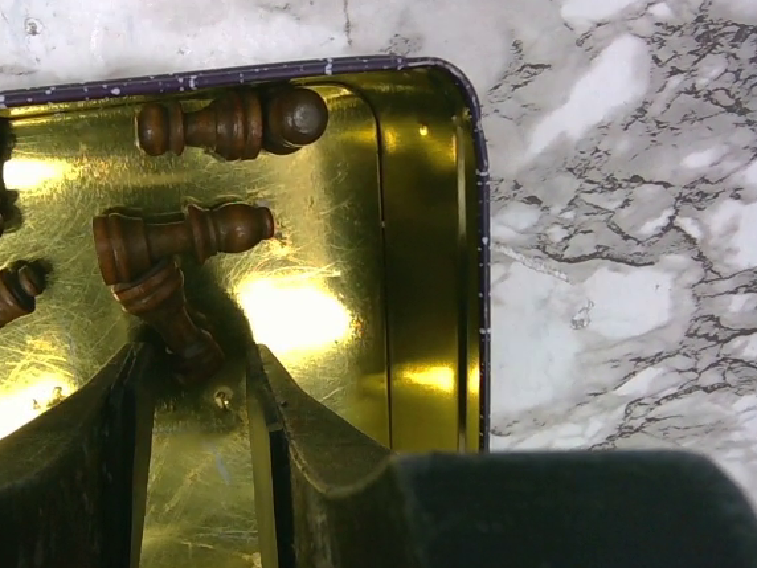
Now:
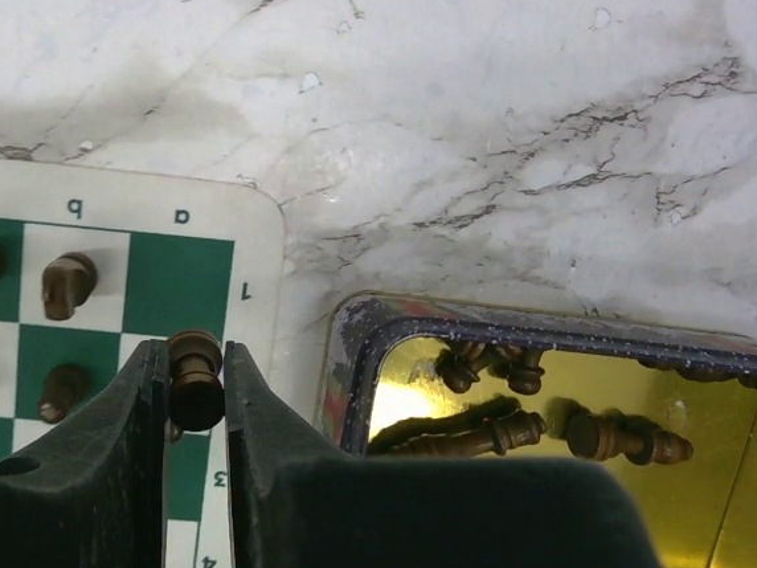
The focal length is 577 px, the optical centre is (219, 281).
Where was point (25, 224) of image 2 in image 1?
out of view
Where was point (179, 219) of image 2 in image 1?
out of view
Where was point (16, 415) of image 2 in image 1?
out of view
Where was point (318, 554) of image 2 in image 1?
on the gripper
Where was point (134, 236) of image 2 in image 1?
out of view
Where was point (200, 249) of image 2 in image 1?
out of view
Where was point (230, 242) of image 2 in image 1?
out of view
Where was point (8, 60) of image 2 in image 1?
out of view
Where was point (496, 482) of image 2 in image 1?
on the gripper
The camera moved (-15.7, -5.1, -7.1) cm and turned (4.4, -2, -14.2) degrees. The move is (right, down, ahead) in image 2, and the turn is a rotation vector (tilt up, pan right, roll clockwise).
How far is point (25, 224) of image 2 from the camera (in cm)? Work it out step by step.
Same point in image 1: out of view, so can't triangulate
Depth ≈ 20.2 cm
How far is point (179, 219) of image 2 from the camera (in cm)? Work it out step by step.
Same point in image 1: out of view, so can't triangulate
Depth ≈ 20.4 cm
